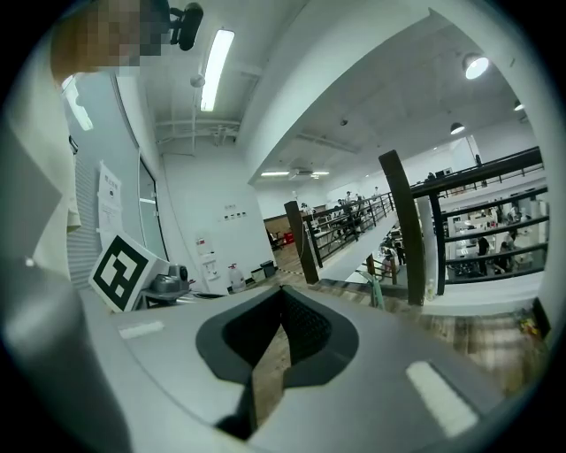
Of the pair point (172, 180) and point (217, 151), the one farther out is point (217, 151).
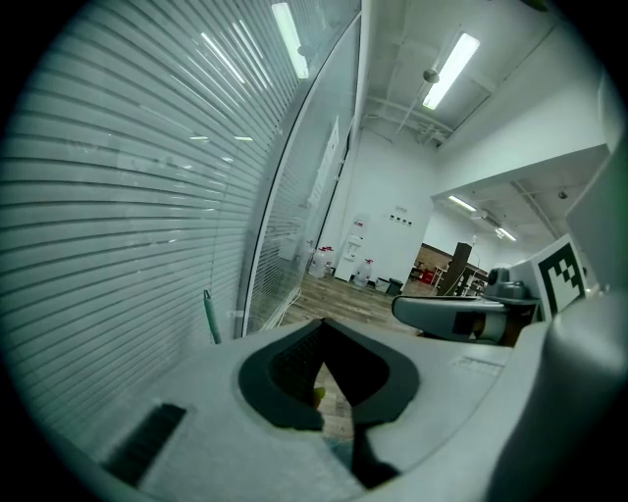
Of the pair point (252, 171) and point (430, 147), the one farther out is point (430, 147).
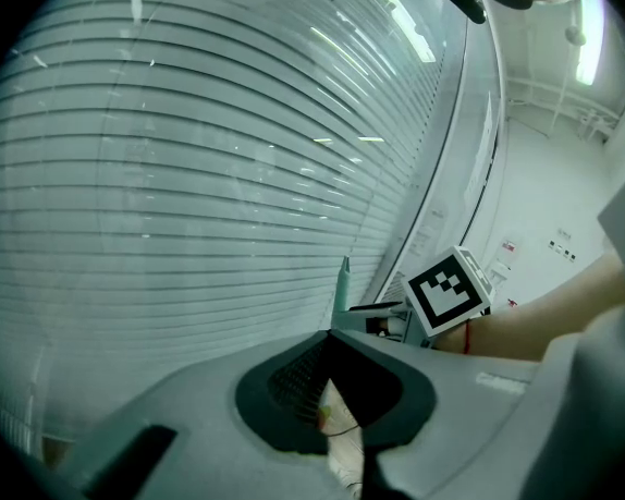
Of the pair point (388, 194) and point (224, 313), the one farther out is point (388, 194).
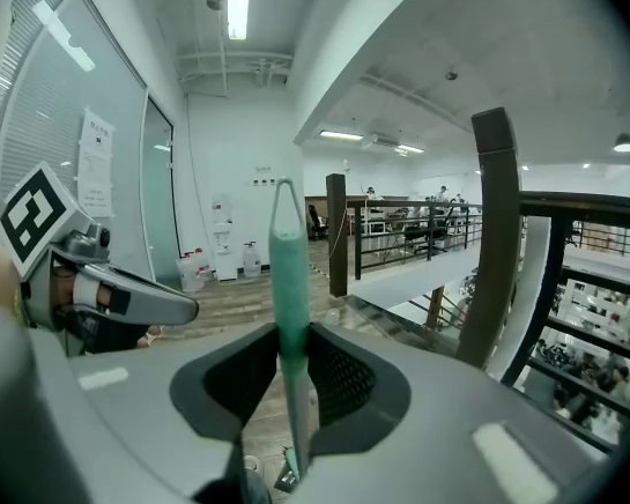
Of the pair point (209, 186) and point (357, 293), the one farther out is point (209, 186).
